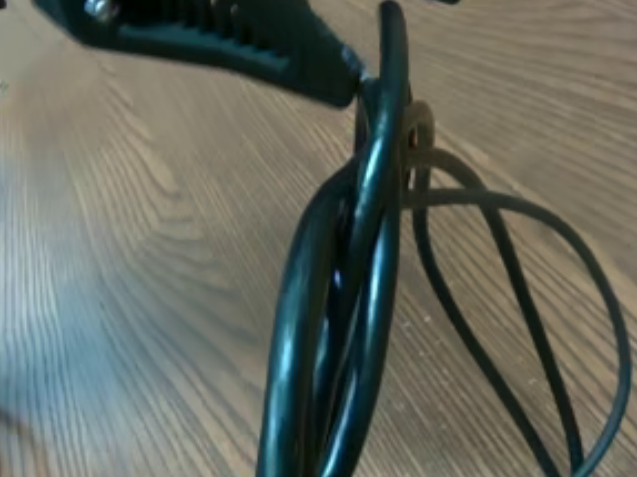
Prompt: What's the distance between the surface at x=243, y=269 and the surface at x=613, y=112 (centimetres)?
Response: 23.0

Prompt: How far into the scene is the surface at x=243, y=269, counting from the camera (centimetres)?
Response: 44.6

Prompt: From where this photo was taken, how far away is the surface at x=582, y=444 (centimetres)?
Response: 28.0

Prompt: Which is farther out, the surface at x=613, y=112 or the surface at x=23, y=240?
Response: surface at x=23, y=240

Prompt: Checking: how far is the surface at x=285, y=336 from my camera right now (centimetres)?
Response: 9.1

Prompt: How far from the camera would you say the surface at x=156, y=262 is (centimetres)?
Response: 49.4

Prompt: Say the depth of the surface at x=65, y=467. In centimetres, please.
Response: 40.5

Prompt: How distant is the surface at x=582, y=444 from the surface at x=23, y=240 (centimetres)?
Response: 49.1

